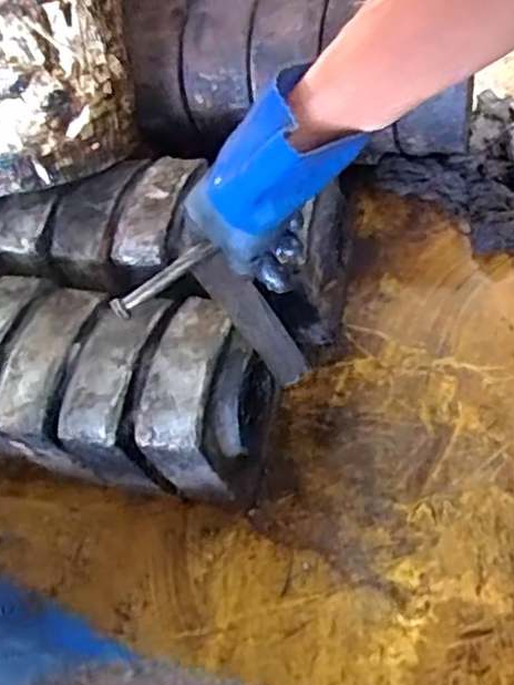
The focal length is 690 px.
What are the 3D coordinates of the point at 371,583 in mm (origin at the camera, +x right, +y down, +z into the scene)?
(112, 225, 664)

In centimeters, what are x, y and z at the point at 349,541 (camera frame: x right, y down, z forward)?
(9.5, 19.3, 69.0)

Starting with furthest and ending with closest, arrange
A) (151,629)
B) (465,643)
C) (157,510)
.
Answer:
(157,510), (151,629), (465,643)

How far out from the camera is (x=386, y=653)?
0.628 metres

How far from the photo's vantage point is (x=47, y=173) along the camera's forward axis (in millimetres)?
754

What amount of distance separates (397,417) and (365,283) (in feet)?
0.624

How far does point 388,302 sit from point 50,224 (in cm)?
39.8

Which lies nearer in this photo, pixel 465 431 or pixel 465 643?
pixel 465 643

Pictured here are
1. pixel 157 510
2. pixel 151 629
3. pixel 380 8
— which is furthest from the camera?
pixel 157 510

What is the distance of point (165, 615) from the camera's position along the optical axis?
2.288 feet

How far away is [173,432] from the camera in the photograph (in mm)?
616

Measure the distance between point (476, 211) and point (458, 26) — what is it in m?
0.496

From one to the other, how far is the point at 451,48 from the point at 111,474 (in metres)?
0.498

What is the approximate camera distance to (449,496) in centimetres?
68.4

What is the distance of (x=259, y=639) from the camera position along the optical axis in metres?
0.666

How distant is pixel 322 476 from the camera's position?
73.2cm

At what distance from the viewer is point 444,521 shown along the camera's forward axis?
2.204 ft

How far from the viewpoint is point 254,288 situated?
1.953 feet

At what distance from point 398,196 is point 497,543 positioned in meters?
0.466

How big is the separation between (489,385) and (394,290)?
17.1 cm

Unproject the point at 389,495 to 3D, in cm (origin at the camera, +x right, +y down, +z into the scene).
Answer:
(13.7, 15.3, 70.3)

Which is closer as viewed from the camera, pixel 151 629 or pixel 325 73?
pixel 325 73

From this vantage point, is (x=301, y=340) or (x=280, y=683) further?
(x=301, y=340)
